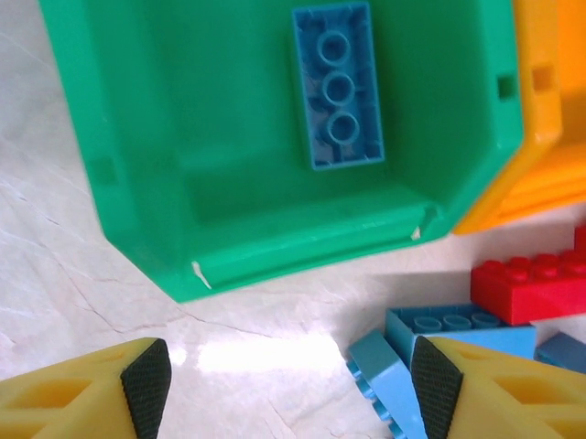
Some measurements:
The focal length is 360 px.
Q: To center the blue brick at pixel <380, 379> on the gripper's axis, what sideways and vertical motion is required?
A: 42 mm right, 66 mm down.
Q: Is the blue brick at pixel <380, 379> beyond where the jaws end up after a 80 mm advance along their pointing direction? Reply YES or NO.
A: NO.
Q: Across and up/down, how far is the green bin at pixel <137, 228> from where the TCP is pointing?
A: 40 mm left, 29 mm up.
Q: In the left-right direction, how far is the red brick at pixel <535, 288> from the fingers?
A: 116 mm right.
Q: Looking down the gripper's axis, how far ahead of the tips is the green bin?
A: 16 mm.
